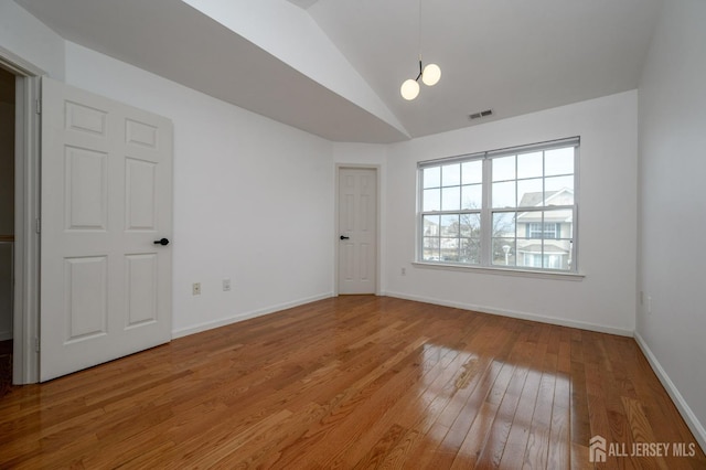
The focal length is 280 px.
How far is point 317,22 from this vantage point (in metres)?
2.80

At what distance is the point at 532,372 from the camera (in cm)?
210

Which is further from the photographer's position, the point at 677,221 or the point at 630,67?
the point at 630,67

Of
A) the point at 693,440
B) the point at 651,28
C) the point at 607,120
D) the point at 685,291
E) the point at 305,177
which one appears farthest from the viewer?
the point at 305,177

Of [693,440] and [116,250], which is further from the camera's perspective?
[116,250]

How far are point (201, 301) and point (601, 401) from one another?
3361mm

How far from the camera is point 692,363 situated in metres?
1.54

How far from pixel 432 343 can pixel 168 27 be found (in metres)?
3.31

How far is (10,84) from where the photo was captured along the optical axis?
2.54 metres

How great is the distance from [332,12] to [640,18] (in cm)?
255

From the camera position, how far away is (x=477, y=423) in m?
1.53

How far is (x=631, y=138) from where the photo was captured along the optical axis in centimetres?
282

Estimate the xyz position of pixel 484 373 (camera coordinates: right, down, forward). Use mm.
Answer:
(978, 1027, 2082)

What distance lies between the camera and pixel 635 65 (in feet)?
8.46

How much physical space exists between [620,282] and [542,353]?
130cm

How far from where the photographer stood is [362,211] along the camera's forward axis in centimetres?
468

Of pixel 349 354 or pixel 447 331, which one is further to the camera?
pixel 447 331

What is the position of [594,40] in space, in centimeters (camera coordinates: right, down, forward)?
(212, -171, 247)

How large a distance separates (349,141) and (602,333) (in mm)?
4004

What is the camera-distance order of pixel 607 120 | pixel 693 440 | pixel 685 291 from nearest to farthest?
pixel 693 440
pixel 685 291
pixel 607 120

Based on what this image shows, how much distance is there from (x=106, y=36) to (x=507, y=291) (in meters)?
4.61

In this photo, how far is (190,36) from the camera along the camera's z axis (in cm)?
211

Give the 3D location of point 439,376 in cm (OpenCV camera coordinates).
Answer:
(62, 102, 202)
